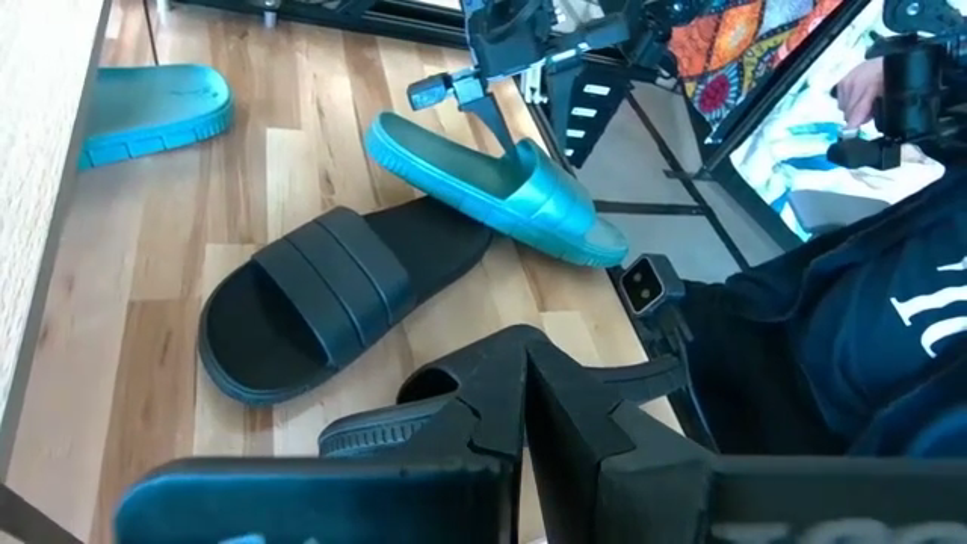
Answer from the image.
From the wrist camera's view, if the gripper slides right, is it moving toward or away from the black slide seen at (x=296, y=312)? Away from.
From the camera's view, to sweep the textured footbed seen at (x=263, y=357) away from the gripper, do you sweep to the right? No.
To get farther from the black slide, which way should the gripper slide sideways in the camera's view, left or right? Right.
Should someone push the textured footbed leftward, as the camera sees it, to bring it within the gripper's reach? No.
